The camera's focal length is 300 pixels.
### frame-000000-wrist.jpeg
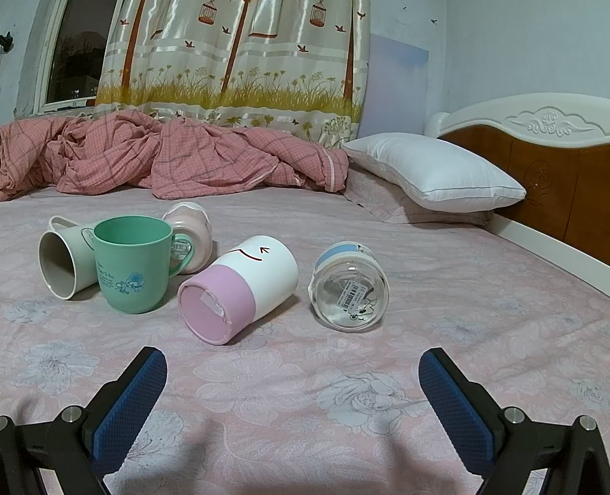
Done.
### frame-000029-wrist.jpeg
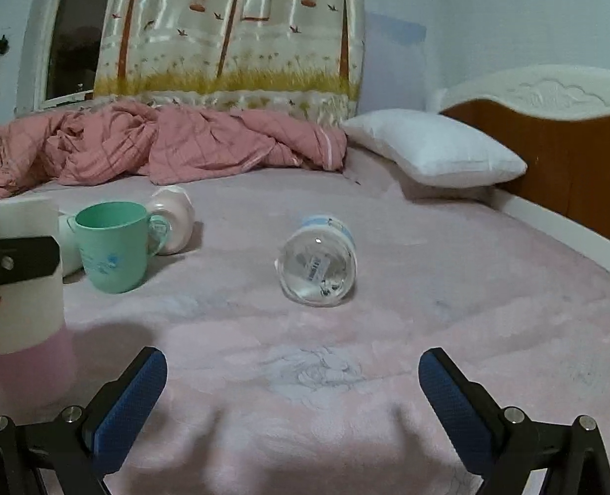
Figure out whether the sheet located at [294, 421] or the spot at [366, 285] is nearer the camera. The sheet located at [294, 421] is nearer the lens.
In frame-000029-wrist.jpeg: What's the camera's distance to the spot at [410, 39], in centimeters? The camera is 114.3cm from the spot at [410, 39].
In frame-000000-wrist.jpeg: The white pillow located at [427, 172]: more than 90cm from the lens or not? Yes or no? No
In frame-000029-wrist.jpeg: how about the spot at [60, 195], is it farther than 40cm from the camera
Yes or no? Yes
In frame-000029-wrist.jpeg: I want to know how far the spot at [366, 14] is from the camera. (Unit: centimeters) About 106.4cm from the camera.
